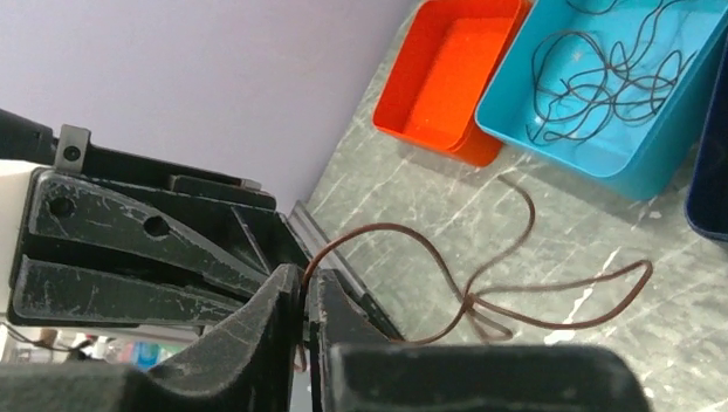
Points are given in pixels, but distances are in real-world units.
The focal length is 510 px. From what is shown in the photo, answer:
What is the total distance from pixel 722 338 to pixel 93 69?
2.463 feet

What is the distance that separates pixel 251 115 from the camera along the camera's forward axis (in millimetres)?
798

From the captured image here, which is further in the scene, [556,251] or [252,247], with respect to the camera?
[556,251]

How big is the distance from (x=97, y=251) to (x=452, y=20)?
24.85 inches

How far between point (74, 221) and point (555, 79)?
19.86 inches

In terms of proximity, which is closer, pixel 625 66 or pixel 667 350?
pixel 667 350

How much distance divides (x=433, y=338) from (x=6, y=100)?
2.087 ft

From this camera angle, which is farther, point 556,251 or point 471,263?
point 471,263

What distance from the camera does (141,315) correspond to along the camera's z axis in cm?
18.0

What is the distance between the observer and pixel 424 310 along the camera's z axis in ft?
1.985

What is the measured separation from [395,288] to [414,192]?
12.8 cm

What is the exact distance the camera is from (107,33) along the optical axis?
66.3cm

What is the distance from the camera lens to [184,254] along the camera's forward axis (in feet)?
0.585

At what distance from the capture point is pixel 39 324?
0.585ft

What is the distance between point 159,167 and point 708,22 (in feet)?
1.516

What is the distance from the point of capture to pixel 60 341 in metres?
0.665

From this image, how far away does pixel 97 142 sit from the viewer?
71.5 cm

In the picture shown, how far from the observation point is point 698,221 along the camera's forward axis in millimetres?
369

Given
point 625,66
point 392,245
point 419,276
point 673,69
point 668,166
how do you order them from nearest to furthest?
point 668,166, point 673,69, point 625,66, point 419,276, point 392,245

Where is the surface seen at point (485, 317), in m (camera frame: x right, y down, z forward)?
(0.124, 0.116, 0.535)

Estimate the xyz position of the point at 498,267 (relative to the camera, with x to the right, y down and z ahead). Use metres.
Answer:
(0.139, 0.064, 0.541)

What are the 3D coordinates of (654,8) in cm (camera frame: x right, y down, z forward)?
(26.6, -18.1, 48.5)

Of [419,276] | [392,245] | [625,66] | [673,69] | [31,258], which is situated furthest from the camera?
[392,245]
